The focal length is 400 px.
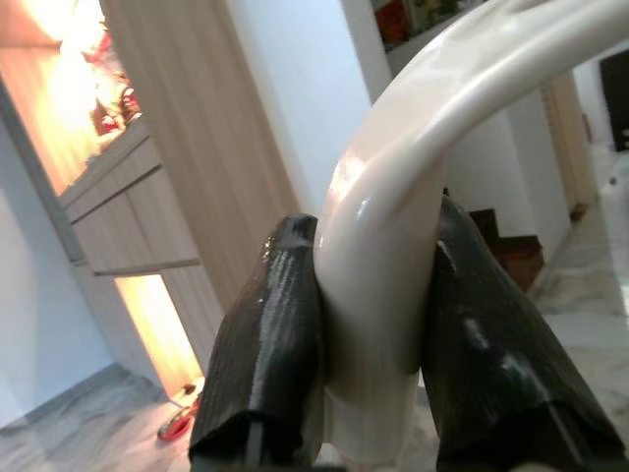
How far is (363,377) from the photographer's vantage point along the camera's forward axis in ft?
0.243

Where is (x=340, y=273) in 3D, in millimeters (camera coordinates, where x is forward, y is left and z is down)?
(65, -4, 7)

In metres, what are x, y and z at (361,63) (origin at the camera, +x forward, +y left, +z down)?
(1.039, -0.121, -0.434)

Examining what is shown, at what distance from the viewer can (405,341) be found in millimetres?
70

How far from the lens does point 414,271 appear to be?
2.49 inches

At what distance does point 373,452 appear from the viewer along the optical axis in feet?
0.288

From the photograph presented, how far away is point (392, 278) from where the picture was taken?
2.50 inches

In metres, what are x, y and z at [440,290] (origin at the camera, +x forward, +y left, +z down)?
(0.061, -0.019, 0.009)

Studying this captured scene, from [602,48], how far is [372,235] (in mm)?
54

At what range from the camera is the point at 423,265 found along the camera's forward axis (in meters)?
0.063

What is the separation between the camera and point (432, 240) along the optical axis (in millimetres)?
62

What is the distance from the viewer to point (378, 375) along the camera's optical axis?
74 mm

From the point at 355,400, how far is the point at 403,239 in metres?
0.037

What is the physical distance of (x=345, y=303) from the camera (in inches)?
2.64
